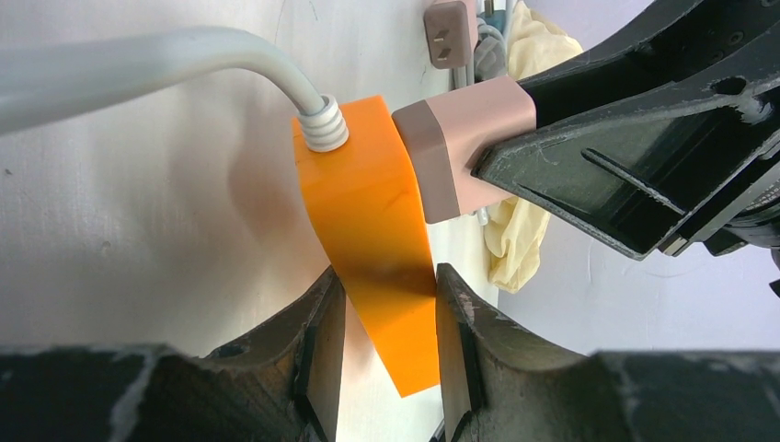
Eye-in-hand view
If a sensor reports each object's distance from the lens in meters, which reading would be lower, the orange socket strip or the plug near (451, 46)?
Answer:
The orange socket strip.
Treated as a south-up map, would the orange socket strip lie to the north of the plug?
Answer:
Yes.
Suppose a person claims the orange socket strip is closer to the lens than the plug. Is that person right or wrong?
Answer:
Right.
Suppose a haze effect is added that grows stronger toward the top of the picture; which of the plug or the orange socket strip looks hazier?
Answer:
The plug.
